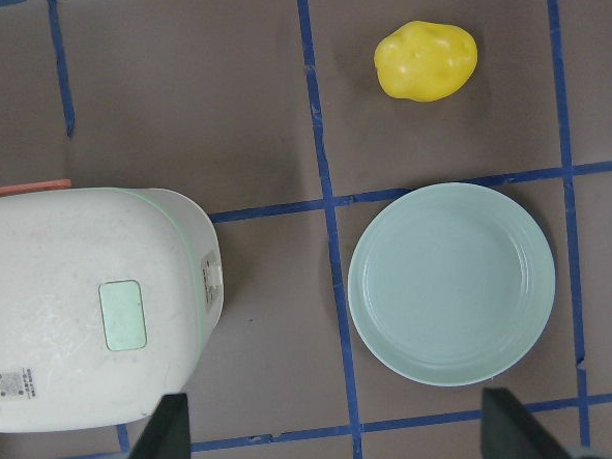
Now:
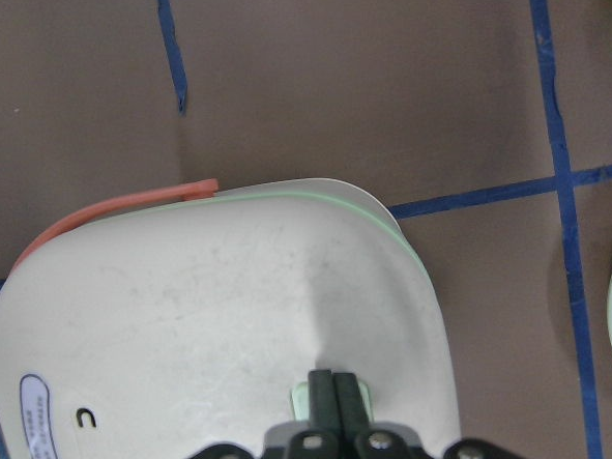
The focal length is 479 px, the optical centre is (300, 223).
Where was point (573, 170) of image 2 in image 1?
[334, 196]
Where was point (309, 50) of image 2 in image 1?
[163, 101]
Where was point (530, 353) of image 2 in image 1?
[308, 320]
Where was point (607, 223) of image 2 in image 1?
[355, 232]
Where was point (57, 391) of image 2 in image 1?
out of view
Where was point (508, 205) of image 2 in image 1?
[293, 217]
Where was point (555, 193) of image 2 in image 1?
[323, 210]
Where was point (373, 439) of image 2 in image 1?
on the gripper
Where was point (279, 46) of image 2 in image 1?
[142, 96]
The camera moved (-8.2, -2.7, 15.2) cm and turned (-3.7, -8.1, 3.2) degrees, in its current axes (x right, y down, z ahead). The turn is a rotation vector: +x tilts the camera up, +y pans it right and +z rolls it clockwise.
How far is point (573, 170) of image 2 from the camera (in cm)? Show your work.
In image 1: (334, 196)
Lens distortion: small
With the camera's turn undone = (334, 196) rotated by (3.7, 8.1, -3.2) degrees = (401, 160)
Disparity in x = 401 - 573 = -172 px
Pixels from centre = 401 - 300 = 101 px
Depth = (focal length * move right - pixels from centre * move ahead) / disparity = (479 * (-8.2) - 101 * 15.2) / (-172) = (-3927.8 - 1535.2) / (-172) = -5463 / (-172) = 31.8 cm
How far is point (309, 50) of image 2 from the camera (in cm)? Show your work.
In image 1: (163, 101)
Lens distortion: small
With the camera's turn undone = (163, 101) rotated by (3.7, 8.1, -3.2) degrees = (225, 78)
Disparity in x = 225 - 309 = -84 px
Pixels from centre = 225 - 300 = -75 px
Depth = (focal length * move right - pixels from centre * move ahead) / disparity = (479 * (-8.2) - (-75) * 15.2) / (-84) = (-3927.8 - (-1140)) / (-84) = -2787.8 / (-84) = 33.2 cm
